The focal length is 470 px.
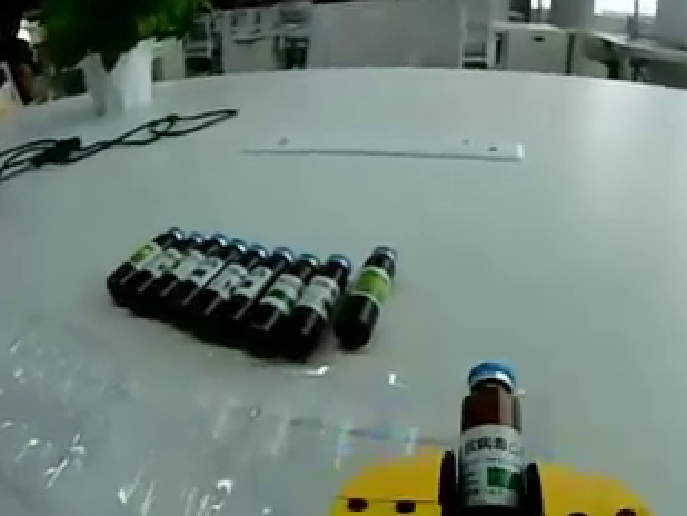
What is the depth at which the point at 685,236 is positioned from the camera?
0.262m

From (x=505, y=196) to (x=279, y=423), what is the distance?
0.250 metres

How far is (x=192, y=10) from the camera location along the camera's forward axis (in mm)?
787

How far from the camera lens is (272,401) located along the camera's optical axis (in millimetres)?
195

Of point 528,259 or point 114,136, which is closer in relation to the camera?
point 528,259

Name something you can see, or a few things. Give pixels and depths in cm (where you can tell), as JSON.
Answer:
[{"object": "clear plastic box", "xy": [143, 430]}, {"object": "flat ruler-like strip", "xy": [381, 147], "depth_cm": 47.0}, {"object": "potted plant", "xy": [101, 36]}]

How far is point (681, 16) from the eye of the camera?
1.597 meters

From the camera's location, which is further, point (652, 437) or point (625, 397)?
point (625, 397)

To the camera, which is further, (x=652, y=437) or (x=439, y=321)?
(x=439, y=321)

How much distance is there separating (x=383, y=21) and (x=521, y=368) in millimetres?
1277

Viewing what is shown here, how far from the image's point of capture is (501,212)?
0.324 metres

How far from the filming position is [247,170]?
0.457 m

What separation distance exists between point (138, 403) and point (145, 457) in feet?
0.108

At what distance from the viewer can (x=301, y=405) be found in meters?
0.192

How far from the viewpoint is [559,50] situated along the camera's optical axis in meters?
2.370

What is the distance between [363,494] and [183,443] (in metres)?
0.120

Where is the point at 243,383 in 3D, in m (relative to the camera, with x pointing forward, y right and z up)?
(0.207, -0.048, -0.056)

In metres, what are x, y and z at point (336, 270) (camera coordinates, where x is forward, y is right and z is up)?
(0.252, -0.004, -0.006)
